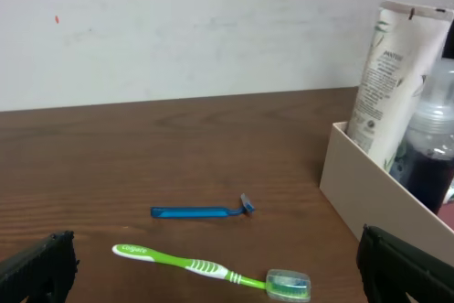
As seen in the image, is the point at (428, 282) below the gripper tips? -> Yes.
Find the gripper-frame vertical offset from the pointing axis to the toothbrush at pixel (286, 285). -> Down 14.6 cm.
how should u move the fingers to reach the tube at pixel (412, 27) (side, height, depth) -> Right 16.2 cm, up 4.9 cm, forward 17.9 cm.
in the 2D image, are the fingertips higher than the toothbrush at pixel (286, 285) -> Yes.
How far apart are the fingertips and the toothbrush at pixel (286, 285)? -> 18.7 cm.
